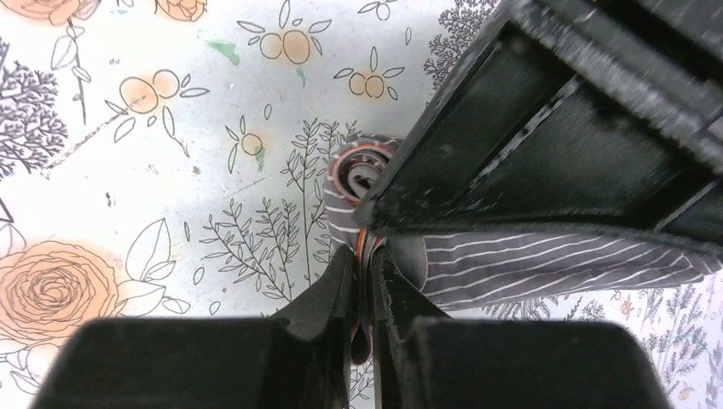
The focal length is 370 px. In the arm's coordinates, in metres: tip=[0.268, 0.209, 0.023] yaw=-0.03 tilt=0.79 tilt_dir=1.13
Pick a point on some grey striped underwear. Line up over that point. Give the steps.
Grey striped underwear: pixel (471, 268)
Where the gripper would land: (345, 241)
Offset right in the image ≈ 0.062 m
Offset up in the image ≈ -0.018 m
Image right, in the arm's axes = (cos(yaw), sin(yaw)) = (cos(-0.03), sin(-0.03)) = (1.000, -0.030)
Image up, in the arm's axes = (-sin(yaw), cos(yaw)) = (0.030, 1.000)
Move = offset right × image right + offset up × image up = 0.062 × (1.000, -0.030) + (-0.018) × (0.030, 1.000) = (0.061, -0.020) m
New position = tip + move = (0.268, 0.209) + (0.061, -0.020) = (0.329, 0.189) m
Length of the move = √(0.061² + (-0.020)²) = 0.064 m
Lined up to begin with (within 0.02 m)? 0.064 ≥ 0.02, so no
